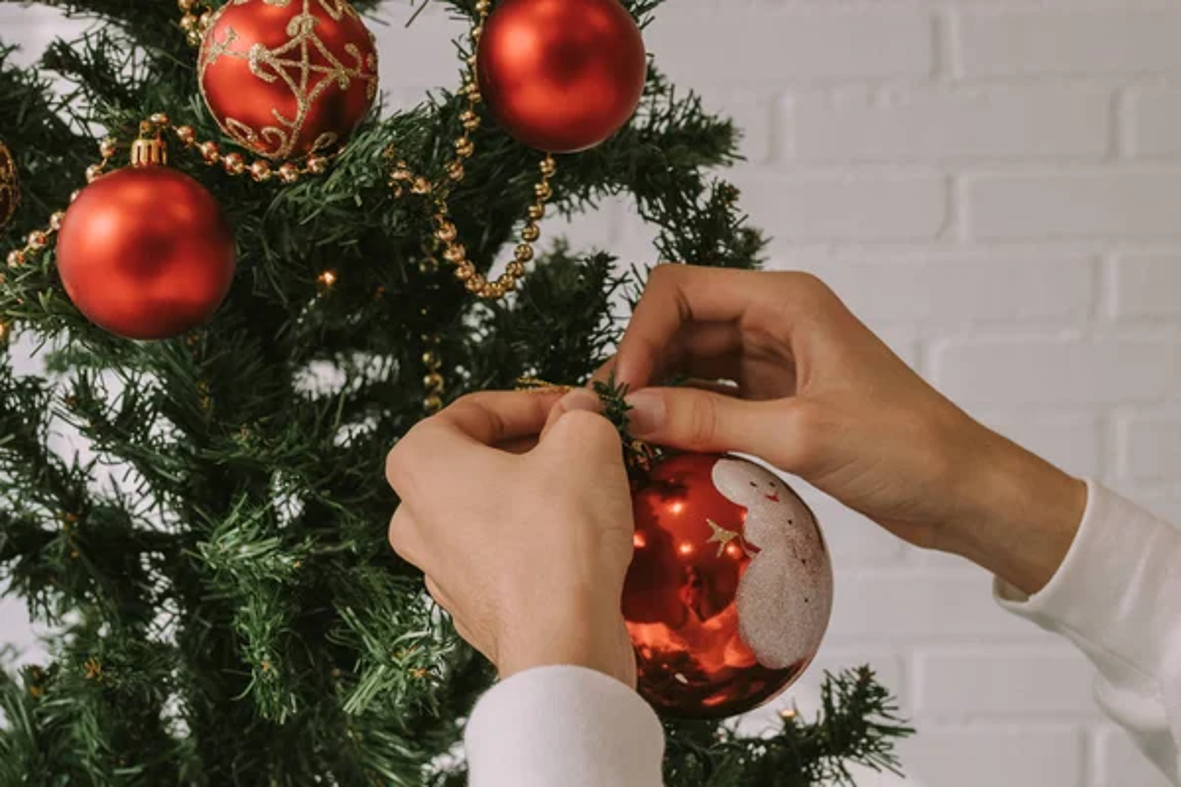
viewer distance to the red christmas ornament @ (723, 587) - 64 centimetres
viewer distance to the spot at (148, 134) - 65 centimetres
viewer distance to the spot at (1115, 528) - 77 centimetres
viewer distance to the spot at (516, 422) - 69 centimetres
viewer distance to the spot at (766, 544) - 64 centimetres
Euclidean the spot at (148, 134)–the red christmas ornament @ (723, 587) - 28 centimetres
